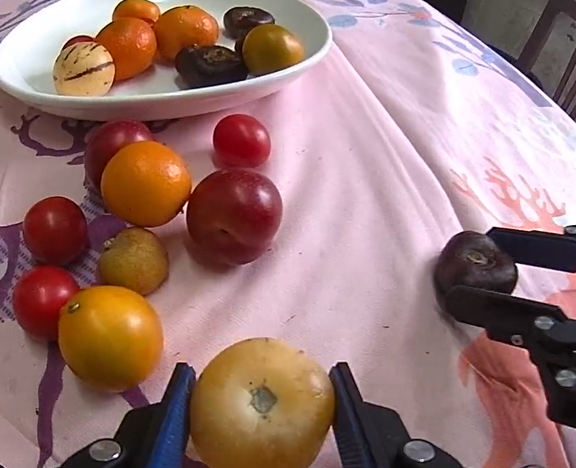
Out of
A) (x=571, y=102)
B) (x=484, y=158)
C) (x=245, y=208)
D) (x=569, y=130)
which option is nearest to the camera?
(x=245, y=208)

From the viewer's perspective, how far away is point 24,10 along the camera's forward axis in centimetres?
35.4

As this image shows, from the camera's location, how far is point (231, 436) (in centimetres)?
9.1

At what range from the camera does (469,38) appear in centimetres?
40.1

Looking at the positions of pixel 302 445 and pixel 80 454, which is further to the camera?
pixel 302 445

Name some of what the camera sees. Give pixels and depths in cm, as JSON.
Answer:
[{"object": "pink deer-print cloth", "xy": [365, 137], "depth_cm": 25.2}, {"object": "yellow-tan round fruit", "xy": [262, 411], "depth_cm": 9.6}, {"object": "white oval plate", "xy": [29, 72], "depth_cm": 23.7}]

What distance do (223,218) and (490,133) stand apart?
0.789ft

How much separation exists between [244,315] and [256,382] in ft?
0.205

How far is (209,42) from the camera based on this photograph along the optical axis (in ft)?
0.841

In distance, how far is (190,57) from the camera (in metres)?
0.232

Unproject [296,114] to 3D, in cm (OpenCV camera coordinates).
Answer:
(0.6, -7.8, 25.7)

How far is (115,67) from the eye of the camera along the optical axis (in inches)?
8.97

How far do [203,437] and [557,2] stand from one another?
3.232 ft

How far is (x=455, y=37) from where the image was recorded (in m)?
0.390

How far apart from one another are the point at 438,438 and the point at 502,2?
5.542 ft

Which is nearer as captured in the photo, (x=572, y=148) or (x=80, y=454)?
(x=80, y=454)

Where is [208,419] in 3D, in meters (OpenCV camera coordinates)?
(-0.020, 0.047, 0.094)

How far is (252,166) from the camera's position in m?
0.210
